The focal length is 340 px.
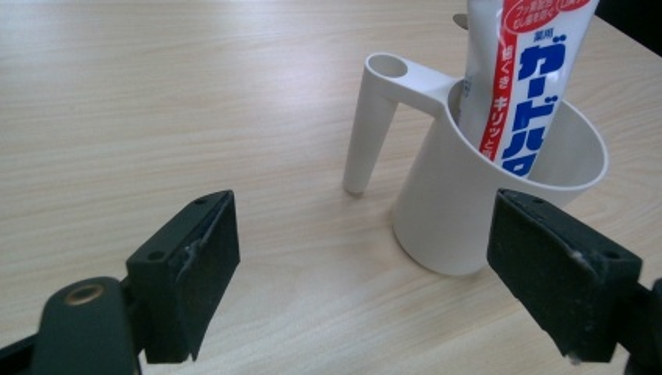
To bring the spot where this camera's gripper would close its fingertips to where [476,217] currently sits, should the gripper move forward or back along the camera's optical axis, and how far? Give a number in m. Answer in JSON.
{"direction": "forward", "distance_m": 0.046}

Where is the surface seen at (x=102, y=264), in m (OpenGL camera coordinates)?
(-0.123, -0.042, -0.182)

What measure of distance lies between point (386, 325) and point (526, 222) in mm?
127

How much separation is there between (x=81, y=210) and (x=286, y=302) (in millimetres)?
134

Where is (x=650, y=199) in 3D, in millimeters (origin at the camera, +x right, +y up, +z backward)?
(271, -10, -284)

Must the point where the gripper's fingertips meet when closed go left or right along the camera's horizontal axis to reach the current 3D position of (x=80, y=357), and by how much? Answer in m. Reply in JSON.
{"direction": "left", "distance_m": 0.047}

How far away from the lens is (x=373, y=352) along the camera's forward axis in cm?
17.6

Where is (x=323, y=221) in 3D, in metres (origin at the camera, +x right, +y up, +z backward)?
(-0.004, -0.022, -0.220)

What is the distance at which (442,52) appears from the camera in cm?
38.0

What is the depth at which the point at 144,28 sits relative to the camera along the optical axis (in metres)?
0.32

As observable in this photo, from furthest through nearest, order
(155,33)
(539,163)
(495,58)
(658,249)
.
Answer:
(155,33) > (658,249) > (539,163) > (495,58)

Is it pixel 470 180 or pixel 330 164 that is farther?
pixel 330 164

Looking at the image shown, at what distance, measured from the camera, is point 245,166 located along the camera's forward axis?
239 millimetres

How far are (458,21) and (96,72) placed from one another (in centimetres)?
41.1

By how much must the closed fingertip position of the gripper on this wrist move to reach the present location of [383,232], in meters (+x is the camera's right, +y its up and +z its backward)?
(0.025, -0.023, -0.110)

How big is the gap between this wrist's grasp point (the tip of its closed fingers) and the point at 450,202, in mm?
69

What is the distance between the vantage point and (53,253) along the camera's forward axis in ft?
0.60

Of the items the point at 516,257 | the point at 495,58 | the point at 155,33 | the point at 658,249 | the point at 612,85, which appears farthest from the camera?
the point at 612,85

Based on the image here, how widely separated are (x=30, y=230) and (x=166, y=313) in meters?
0.18

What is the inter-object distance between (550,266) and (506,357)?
145 mm

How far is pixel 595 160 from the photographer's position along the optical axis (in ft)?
0.50

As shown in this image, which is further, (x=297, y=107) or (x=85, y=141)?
(x=297, y=107)

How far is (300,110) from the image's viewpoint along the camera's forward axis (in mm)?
284

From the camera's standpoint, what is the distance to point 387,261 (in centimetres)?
21.0

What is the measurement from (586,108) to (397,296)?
0.32 m

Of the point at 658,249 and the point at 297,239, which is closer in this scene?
the point at 297,239

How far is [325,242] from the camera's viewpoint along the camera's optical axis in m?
0.21
